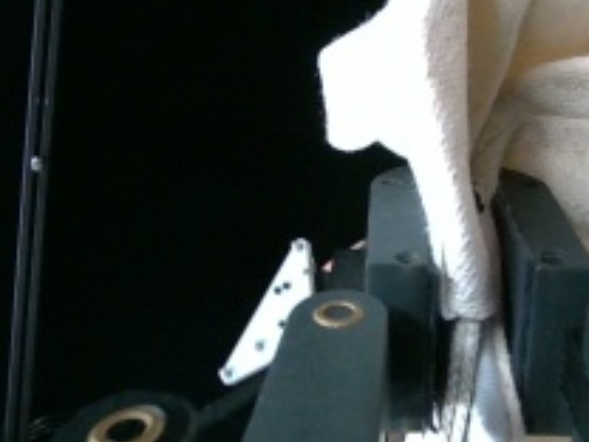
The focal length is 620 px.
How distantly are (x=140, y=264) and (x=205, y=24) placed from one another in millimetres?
468

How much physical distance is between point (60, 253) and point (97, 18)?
0.42m

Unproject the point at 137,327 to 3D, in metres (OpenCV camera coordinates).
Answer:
(-0.295, 0.204, 1.283)

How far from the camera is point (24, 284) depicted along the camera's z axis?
3.835 feet

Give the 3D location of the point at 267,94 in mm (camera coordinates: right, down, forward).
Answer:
(-47, -246, 1210)

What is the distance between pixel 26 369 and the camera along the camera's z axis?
3.972 ft

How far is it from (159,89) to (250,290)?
44.7 cm

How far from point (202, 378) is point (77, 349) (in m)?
0.26

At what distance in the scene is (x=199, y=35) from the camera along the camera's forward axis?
1.14 meters

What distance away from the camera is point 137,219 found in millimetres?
1213

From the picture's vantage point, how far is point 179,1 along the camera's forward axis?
110.9cm

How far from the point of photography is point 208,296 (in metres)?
1.31

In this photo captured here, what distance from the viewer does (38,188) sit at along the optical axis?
1127 millimetres

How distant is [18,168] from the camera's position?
3.672 feet

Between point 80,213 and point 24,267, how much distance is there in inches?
4.98

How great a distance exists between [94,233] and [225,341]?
35.5 centimetres

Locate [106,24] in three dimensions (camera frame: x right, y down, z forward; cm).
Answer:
(-31.1, -33.4, 108.5)

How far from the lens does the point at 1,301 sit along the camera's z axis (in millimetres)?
1181
